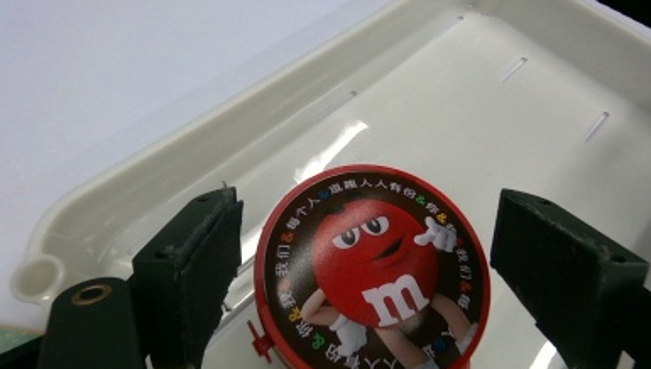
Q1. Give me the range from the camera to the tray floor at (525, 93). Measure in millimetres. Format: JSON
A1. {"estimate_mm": 238}

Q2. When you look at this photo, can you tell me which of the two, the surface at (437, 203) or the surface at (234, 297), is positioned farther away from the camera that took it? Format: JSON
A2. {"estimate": "surface at (234, 297)"}

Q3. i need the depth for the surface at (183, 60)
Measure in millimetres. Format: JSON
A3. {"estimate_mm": 232}

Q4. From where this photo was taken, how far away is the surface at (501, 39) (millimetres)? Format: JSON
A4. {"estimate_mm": 262}

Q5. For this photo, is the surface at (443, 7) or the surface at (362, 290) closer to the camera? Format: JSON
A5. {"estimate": "surface at (362, 290)"}

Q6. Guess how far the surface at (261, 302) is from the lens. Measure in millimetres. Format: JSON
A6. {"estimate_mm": 92}

